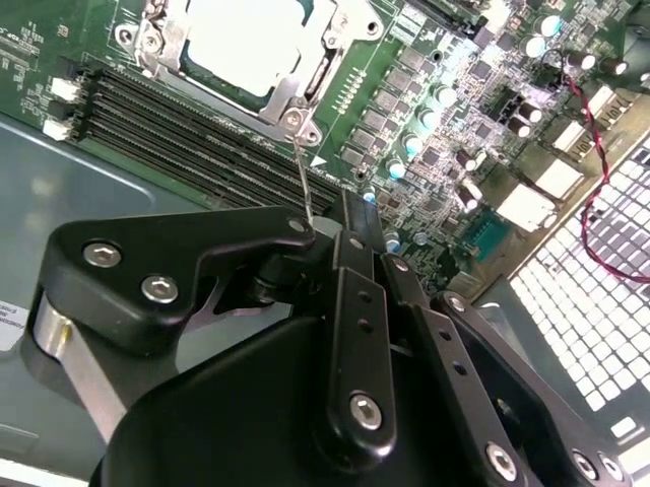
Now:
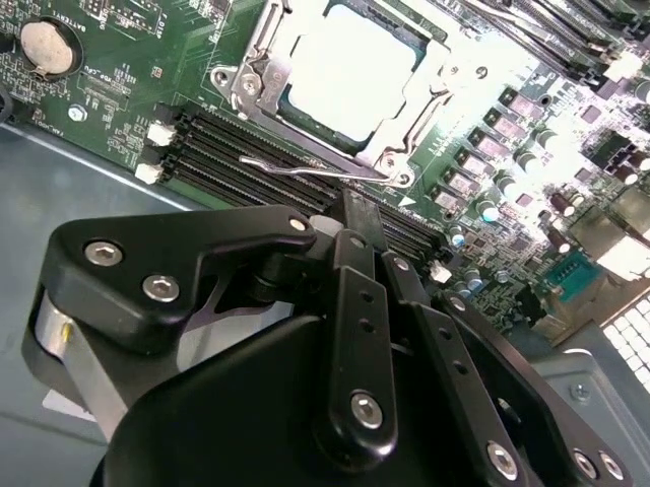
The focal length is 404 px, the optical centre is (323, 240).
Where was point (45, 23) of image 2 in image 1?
out of view
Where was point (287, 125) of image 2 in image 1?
[192, 82]
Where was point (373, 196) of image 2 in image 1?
[286, 157]
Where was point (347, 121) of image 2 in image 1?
[247, 76]
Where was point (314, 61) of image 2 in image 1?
[209, 16]
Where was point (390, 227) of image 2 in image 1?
[306, 188]
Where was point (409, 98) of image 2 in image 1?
[304, 53]
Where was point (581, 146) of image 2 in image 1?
[477, 102]
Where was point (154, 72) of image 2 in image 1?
[61, 31]
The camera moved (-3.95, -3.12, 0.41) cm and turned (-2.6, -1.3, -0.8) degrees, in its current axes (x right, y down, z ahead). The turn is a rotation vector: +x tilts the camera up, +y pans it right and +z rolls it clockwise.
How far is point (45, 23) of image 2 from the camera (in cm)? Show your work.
Same point in image 1: out of view, so can't triangulate
Depth by eye ≈ 15.8 cm
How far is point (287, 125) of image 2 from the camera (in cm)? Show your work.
Same point in image 1: (192, 82)
Lens distortion: small
With the camera's turn undone = (192, 82) rotated by (2.6, 1.3, 0.8) degrees = (202, 60)
Disparity in x = 202 − 287 = -85 px
Pixels from centre = 202 − 323 = -121 px
Depth = (focal length × move right − pixels from centre × move ahead) ÷ disparity = (404 × (-3.95) − (-121) × 0.41) ÷ (-85) = (-1595.8 − (-49.61)) ÷ (-85) = -1546.19 ÷ (-85) = 18.2 cm
